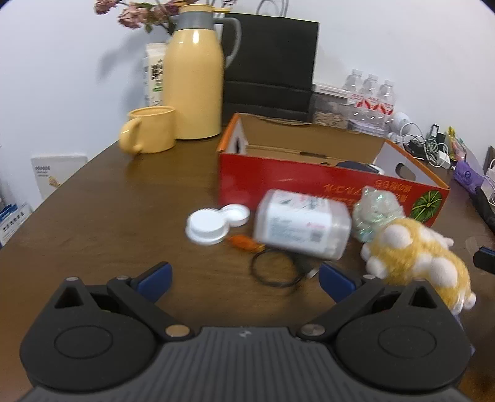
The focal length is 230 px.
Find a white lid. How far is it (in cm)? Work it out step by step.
Position in the image: (207, 228)
Edge pixels: (186, 226), (229, 226)
Size in pixels = 229 - 186 = 43 px
Real size ≈ 4.3 cm
Distance from the camera = focal length · real size / size in pixels = 230 · 4.3 / 43 = 23.0 cm
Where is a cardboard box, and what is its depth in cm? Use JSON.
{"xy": [275, 150], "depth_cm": 45.3}
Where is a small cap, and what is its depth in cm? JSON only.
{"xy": [236, 214], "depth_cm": 25.0}
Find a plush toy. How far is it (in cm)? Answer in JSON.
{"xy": [406, 251], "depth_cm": 13.5}
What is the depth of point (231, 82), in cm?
54.5
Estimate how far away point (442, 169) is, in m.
0.57
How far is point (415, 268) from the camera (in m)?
0.12
